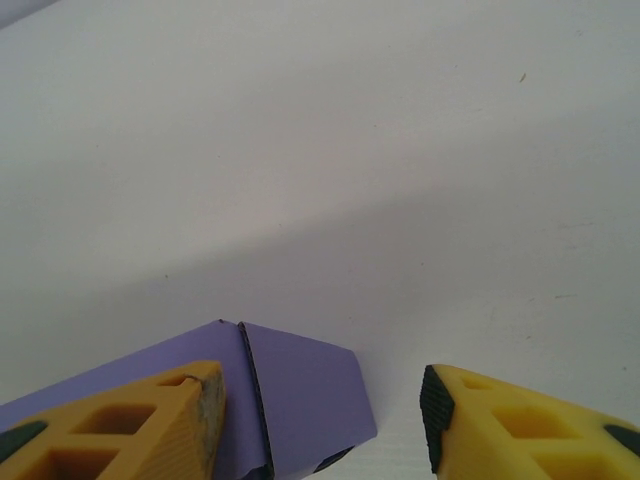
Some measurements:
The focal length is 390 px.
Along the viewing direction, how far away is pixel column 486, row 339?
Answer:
About 17.7 cm
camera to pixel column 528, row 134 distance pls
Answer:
About 20.0 cm
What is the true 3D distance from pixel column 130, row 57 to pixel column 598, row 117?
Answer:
About 36.9 cm
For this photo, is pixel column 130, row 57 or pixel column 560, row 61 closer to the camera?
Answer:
Pixel column 560, row 61
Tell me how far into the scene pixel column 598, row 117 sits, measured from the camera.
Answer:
About 19.1 cm
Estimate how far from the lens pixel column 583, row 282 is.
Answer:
About 17.0 cm
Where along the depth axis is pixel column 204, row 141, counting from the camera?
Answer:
About 28.4 cm
